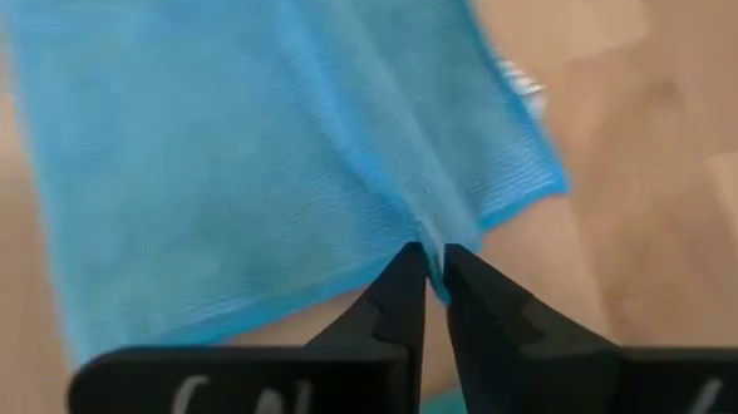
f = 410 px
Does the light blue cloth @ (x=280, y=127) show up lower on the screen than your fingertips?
No.
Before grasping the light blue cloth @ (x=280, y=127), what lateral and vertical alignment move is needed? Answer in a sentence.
Centering the claw on the light blue cloth @ (x=280, y=127) means moving it 2.3 inches to the left and 1.0 inches up.
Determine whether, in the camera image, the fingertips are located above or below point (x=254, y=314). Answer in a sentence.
The fingertips appear above point (x=254, y=314) in the camera image.
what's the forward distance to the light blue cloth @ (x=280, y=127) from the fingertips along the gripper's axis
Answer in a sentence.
The gripper's remaining advance to be level with the light blue cloth @ (x=280, y=127) is 2.5 inches.
